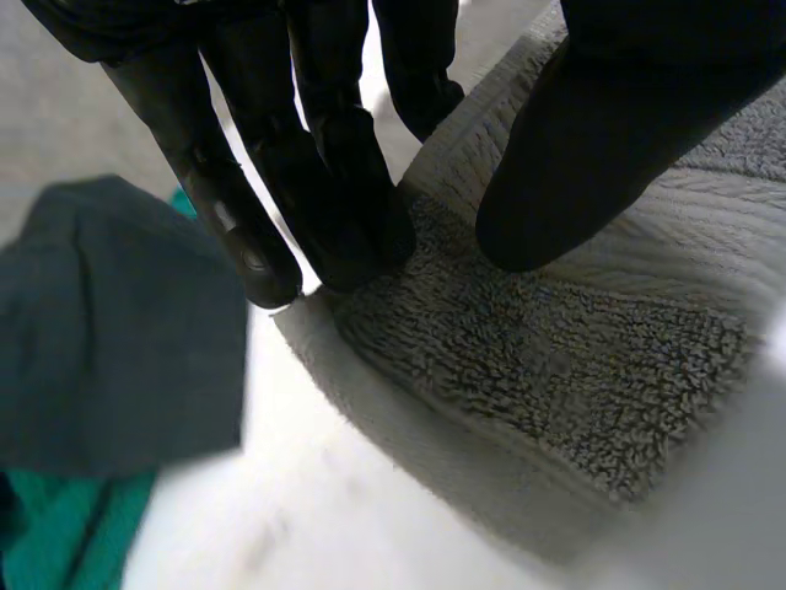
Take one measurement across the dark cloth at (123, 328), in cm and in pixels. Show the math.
Real span ≈ 18.0 cm
Endpoints: (123, 181), (123, 476)
Span in pixels = 476 - 181 = 295 px
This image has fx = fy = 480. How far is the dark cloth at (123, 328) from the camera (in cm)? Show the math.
Distance from the camera = focal length * real span / span in pixels = 480 * 18.0 / 295 = 29.3 cm
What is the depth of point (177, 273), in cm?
30.3
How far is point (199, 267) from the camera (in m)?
0.314
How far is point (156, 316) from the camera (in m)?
0.283
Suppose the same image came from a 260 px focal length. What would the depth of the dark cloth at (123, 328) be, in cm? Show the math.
Distance from the camera = focal length * real span / span in pixels = 260 * 18.0 / 295 = 15.9 cm
